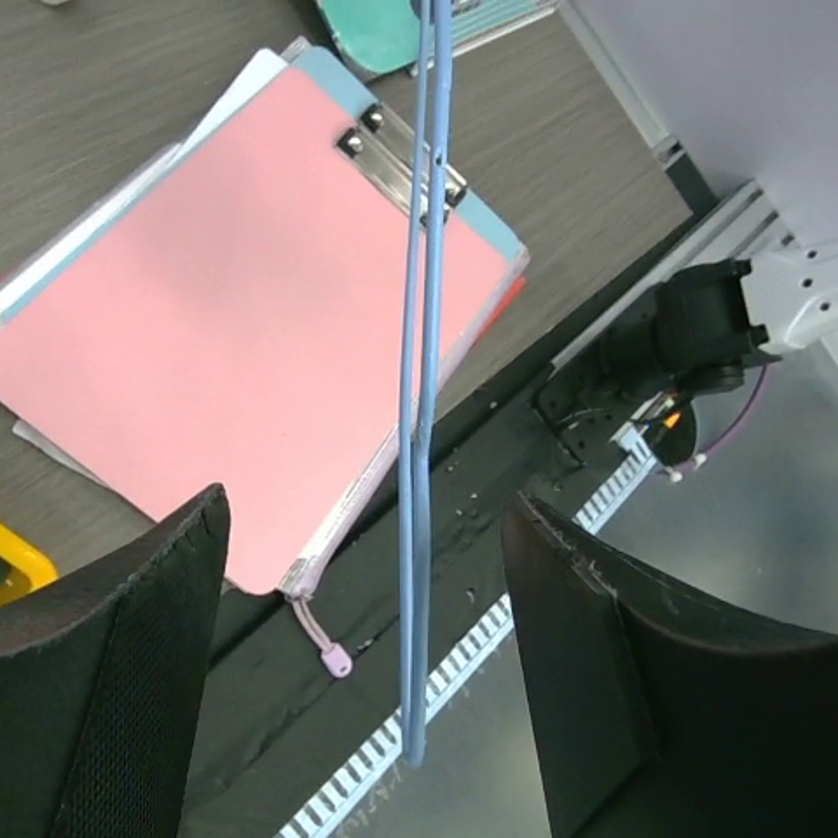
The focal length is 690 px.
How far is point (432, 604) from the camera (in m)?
0.481
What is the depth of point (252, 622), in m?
0.436
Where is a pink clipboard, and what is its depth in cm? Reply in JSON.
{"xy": [217, 344], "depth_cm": 43.6}
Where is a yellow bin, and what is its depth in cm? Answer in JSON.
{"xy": [30, 568], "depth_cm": 33.6}
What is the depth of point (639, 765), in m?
0.078
